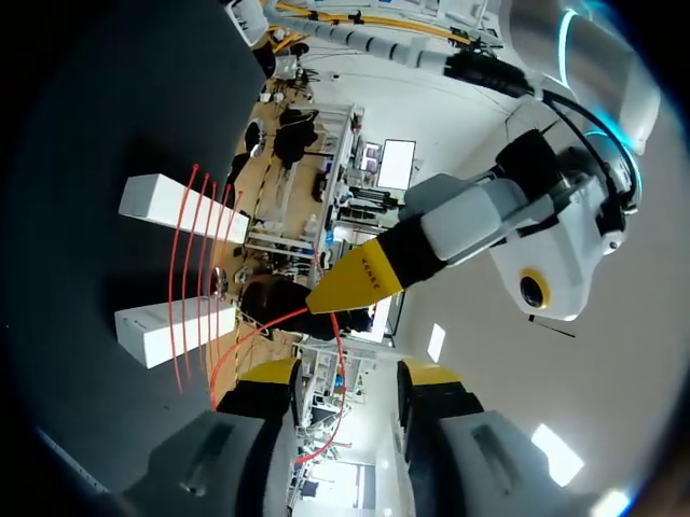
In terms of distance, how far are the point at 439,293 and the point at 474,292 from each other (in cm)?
140.4

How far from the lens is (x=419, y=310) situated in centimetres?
505.1

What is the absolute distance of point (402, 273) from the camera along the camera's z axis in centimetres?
9.4

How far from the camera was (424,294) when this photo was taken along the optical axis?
5.03 meters

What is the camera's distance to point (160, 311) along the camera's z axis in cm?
29.9

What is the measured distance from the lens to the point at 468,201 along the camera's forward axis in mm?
79

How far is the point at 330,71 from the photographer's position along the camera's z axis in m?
1.98

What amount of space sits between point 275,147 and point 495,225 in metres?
1.82

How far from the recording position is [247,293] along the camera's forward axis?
1474 mm

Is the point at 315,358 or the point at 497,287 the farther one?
the point at 315,358

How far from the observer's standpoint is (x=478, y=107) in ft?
6.54

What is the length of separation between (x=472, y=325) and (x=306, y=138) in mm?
2790

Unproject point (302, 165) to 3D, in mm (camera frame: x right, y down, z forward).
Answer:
(-704, -1441, 3060)

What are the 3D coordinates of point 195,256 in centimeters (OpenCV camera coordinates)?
(-36.1, -1.6, 44.1)

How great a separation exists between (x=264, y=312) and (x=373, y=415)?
472.7cm

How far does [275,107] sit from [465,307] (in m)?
3.40

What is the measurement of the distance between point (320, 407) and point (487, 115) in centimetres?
654.0

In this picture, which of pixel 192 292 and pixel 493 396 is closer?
pixel 192 292

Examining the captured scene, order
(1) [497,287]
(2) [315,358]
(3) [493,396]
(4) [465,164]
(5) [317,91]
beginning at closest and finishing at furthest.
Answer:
(3) [493,396]
(1) [497,287]
(5) [317,91]
(4) [465,164]
(2) [315,358]

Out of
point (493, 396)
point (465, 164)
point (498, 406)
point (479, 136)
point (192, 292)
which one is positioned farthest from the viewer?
point (465, 164)

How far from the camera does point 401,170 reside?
7.443 ft

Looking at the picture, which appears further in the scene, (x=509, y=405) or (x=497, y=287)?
(x=497, y=287)

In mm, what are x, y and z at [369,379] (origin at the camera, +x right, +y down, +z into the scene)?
(422, 2616, 4642)
